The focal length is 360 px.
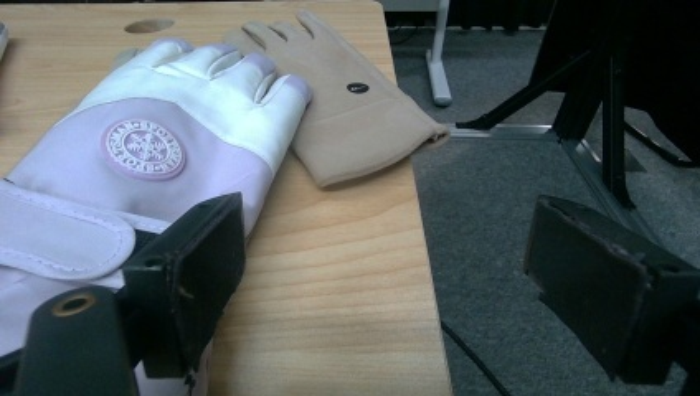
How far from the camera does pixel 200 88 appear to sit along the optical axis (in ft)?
0.59

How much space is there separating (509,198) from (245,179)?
40.88 inches

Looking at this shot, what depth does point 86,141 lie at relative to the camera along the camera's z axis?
0.14m

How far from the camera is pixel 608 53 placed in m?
0.95

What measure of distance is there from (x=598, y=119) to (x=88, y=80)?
4.838 feet

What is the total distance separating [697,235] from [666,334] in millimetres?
1201

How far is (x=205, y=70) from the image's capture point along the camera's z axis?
19.2 cm

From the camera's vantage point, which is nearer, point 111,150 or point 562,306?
point 562,306

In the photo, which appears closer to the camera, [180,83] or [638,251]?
[638,251]

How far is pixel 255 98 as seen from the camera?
191 mm

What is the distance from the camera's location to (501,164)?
1165 mm

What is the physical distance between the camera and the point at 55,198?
0.12 meters

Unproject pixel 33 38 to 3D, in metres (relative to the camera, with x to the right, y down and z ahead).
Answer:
(-0.310, -0.158, 0.351)

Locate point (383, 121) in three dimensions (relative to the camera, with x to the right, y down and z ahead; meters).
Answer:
(0.020, -0.045, 0.207)

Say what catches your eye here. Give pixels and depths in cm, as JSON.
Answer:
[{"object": "small dark oval tag", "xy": [357, 84], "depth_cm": 23.7}, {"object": "round pink-and-white emblem", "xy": [144, 149], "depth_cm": 14.0}]

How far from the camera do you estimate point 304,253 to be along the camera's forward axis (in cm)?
15.5

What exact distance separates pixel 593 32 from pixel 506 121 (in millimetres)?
402

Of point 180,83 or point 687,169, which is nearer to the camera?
point 180,83
